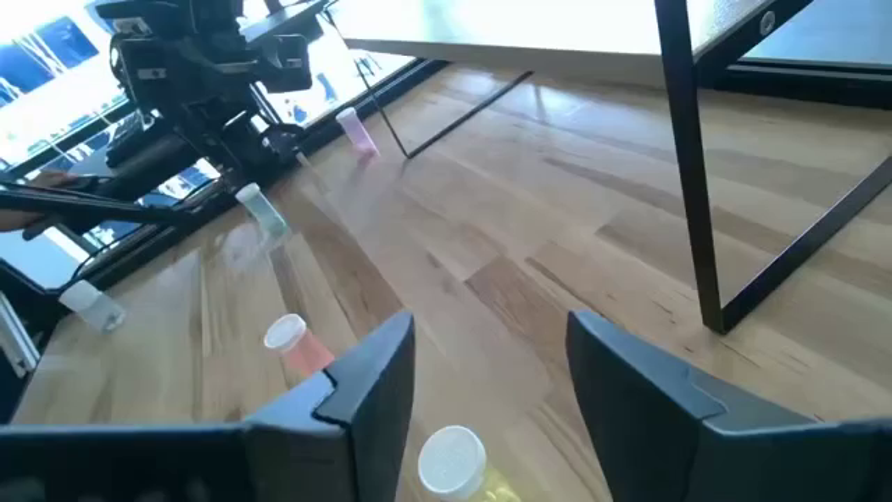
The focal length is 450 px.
Which horizontal and vertical shift centers the end effector on the white cap at (453, 452) (centimetres)? -> left: 1.1; down: 7.6
How far away from the viewer does the white cap at (453, 452) sit (centimetres)? Just the number. -> 17.2
